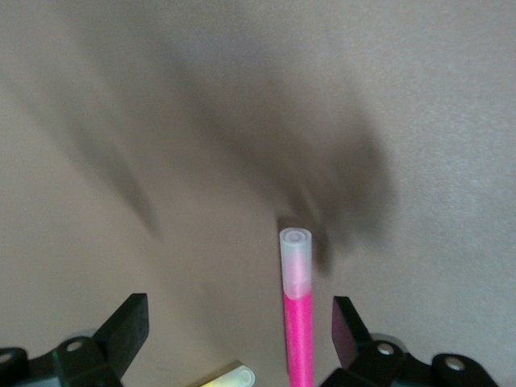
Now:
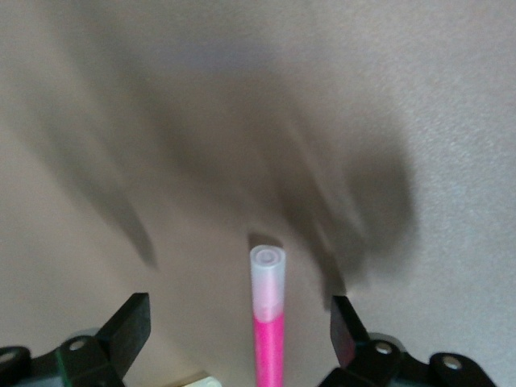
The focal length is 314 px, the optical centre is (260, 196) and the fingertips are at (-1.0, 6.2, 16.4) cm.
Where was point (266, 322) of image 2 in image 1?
[296, 299]
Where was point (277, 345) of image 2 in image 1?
[307, 323]
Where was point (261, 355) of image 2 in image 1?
[292, 335]
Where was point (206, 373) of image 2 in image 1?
[239, 362]
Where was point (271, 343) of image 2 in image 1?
[301, 321]
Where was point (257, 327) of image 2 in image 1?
[288, 304]
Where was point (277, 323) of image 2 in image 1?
[306, 300]
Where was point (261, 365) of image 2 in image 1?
[292, 345]
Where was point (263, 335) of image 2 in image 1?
[293, 313]
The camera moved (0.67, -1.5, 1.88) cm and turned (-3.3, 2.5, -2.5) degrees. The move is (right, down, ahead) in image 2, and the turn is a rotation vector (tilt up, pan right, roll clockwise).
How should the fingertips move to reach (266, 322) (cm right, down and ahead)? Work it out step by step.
Same point in image 1: (296, 299)
Lens distortion: small
With the camera's turn undone = (296, 299) rotated by (3.3, -2.5, 2.5) degrees = (278, 280)
Disparity in y = 280 - 322 = -42 px
Pixels from centre = 280 - 196 = 84 px
Depth = (focal length * move down - pixels from centre * move ahead) / disparity = (314 * (-1.5) - 84 * 1.88) / (-42) = (-471 - 157.92) / (-42) = -628.92 / (-42) = 15.0 cm
Right of the camera = (x - centre x) * depth / focal length = (266 - 260) * 15.0 / 314 = 0.3 cm
Down from the camera = (y - centre y) * depth / focal length = (322 - 196) * 15.0 / 314 = 6.0 cm
Offset = (right, down, depth) - fingertips = (0.3, 6.0, 15.0) - (-1.0, 6.2, 16.4) = (1.3, -0.2, -1.4) cm
Would closing now pinch that exact spot? yes
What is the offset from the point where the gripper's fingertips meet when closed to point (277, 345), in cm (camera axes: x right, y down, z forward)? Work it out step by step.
Same point in image 1: (307, 323)
Lens distortion: small
With the camera's turn undone = (307, 323) rotated by (3.3, -2.5, 2.5) degrees = (287, 303)
Disparity in y = 303 - 345 = -42 px
Pixels from centre = 303 - 196 = 107 px
Depth = (focal length * move down - pixels from centre * move ahead) / disparity = (314 * (-1.5) - 107 * 1.88) / (-42) = (-471 - 201.16) / (-42) = -672.16 / (-42) = 16.0 cm
Right of the camera = (x - centre x) * depth / focal length = (277 - 260) * 16.0 / 314 = 0.9 cm
Down from the camera = (y - centre y) * depth / focal length = (345 - 196) * 16.0 / 314 = 7.6 cm
Offset = (right, down, depth) - fingertips = (0.9, 7.6, 16.0) - (-1.0, 6.2, 16.4) = (1.9, 1.4, -0.4) cm
Would closing now pinch that exact spot? maybe
